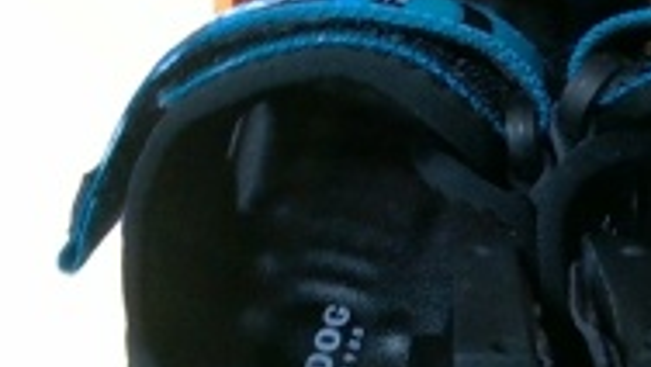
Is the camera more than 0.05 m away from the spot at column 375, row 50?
Yes.
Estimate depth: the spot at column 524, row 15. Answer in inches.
4.7 in.
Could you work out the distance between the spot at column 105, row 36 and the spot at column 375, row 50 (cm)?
19.1 cm.
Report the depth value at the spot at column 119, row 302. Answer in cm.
20.8 cm.
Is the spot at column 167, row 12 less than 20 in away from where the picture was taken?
Yes.
